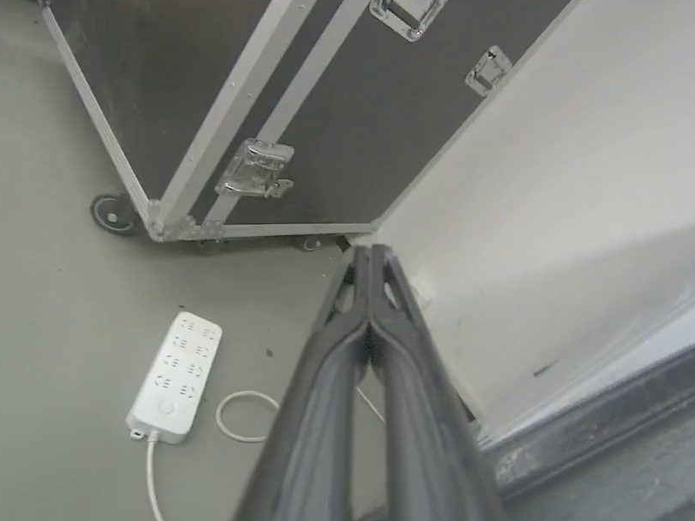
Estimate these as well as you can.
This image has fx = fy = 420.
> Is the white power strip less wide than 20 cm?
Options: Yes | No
Yes
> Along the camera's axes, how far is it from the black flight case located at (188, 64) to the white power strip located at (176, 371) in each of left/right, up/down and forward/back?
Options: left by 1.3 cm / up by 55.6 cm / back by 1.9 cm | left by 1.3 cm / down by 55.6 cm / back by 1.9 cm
left by 1.3 cm / down by 55.6 cm / back by 1.9 cm
